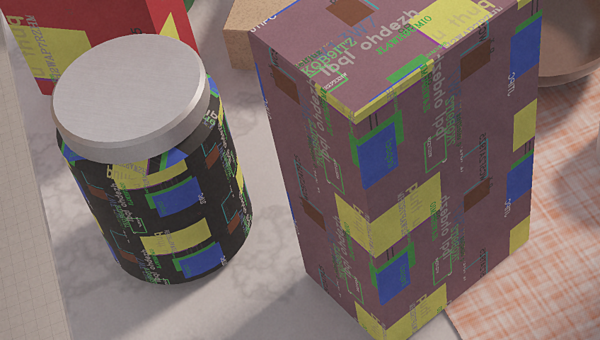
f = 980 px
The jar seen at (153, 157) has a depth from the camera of 453 millimetres.
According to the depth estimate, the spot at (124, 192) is 461 millimetres from the camera.
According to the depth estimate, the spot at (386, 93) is 356 millimetres from the camera.
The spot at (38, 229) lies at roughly 1767 millimetres from the camera.
